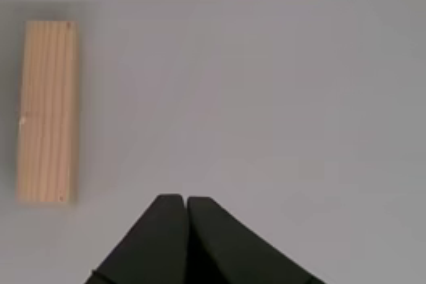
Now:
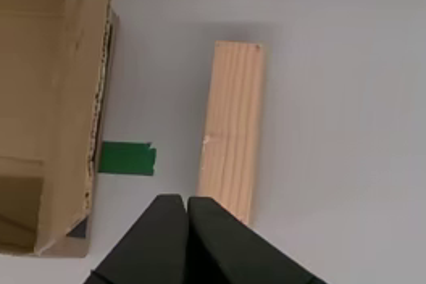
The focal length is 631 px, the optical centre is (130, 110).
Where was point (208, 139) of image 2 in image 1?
[23, 119]
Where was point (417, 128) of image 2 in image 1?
[220, 95]
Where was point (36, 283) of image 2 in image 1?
out of view
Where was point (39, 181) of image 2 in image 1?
out of view
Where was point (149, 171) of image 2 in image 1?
out of view
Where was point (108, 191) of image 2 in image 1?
out of view
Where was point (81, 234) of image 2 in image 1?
out of view
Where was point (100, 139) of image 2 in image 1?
out of view
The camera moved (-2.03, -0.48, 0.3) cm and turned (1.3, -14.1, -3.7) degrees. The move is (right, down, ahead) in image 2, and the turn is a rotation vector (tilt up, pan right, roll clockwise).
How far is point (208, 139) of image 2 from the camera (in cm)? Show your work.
Same point in image 1: (23, 119)
Lens distortion: small
Corrected for the turn = (23, 119) rotated by (-1.3, 14.1, 3.7) degrees = (178, 131)
Shift in x = 178 - 208 = -30 px
Pixels from centre = 178 - 130 = 48 px
Depth = (focal length · move right - pixels from centre · move ahead) / shift = (631 · (-2.03) - 48 · 0.3) / (-30) = (-1280.93 - 14.4) / (-30) = -1295.33 / (-30) = 43.2 cm
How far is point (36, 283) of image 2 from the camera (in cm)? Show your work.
Same point in image 1: out of view, so can't triangulate
Estimated depth ≈ 49.1 cm
